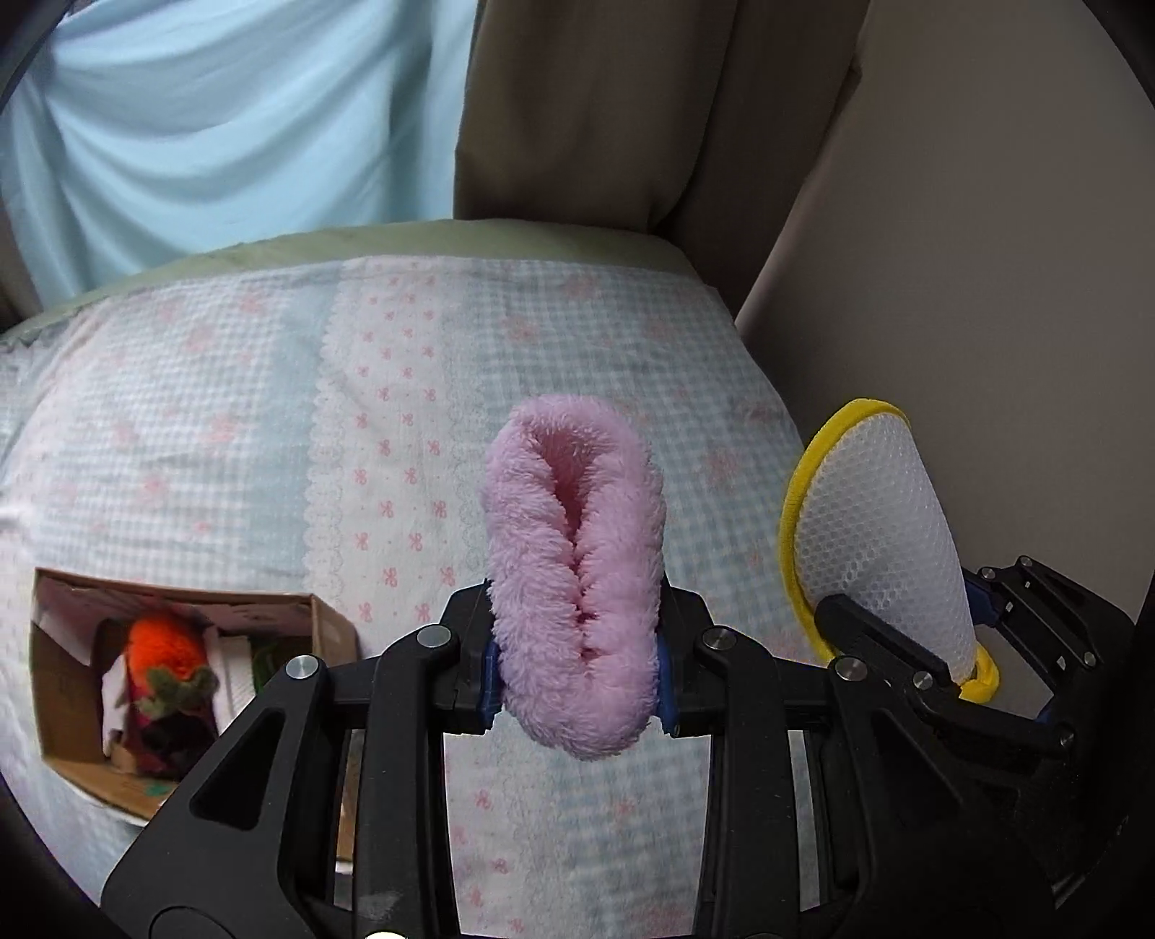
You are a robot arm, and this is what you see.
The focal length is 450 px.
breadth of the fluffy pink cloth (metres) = 0.03
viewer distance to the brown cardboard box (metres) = 0.22
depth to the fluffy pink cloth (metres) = 0.10
